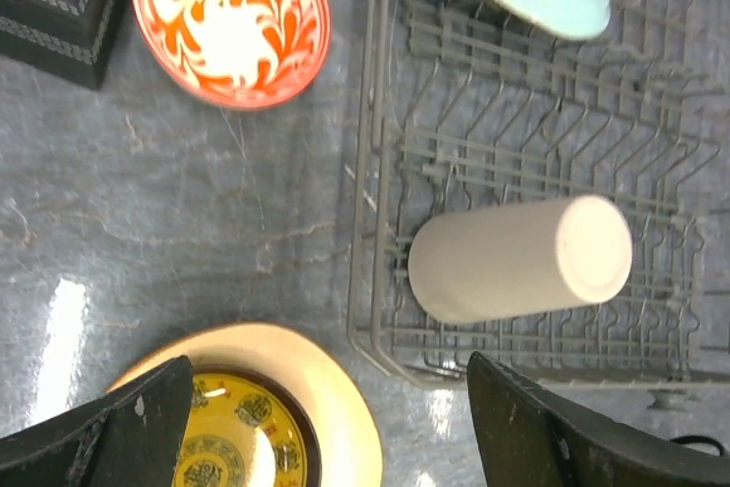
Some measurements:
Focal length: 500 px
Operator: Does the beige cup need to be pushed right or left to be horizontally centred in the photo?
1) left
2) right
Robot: 1
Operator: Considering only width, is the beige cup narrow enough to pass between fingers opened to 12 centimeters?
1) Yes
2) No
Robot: 1
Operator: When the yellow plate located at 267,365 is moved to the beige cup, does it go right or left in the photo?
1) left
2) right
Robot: 2
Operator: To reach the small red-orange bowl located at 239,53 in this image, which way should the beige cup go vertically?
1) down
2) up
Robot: 2
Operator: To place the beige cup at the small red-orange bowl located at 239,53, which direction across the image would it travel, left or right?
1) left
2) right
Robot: 1
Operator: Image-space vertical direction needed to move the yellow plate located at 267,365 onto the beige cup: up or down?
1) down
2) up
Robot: 2
